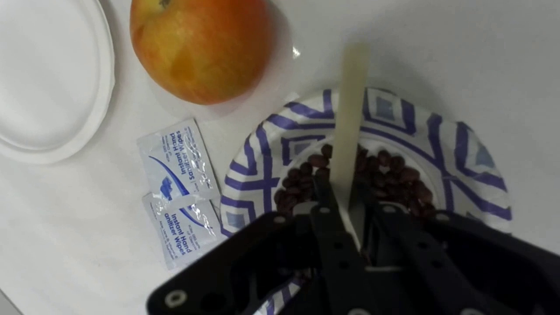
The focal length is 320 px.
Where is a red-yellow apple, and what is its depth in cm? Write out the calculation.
Pixel: (201, 48)
Endpoints: (135, 52), (270, 52)
Apparent size = 270 - 135 = 135 px
True size ~ 6.8 cm
Distance = focal length * true size / apparent size = 320 * 6.8 / 135 = 16.1 cm
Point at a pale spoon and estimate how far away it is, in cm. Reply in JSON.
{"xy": [352, 100], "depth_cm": 14.8}
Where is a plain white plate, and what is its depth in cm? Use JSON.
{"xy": [48, 74], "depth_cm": 23.7}
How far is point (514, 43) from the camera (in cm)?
16.9
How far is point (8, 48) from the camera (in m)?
0.241
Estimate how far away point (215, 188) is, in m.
0.223
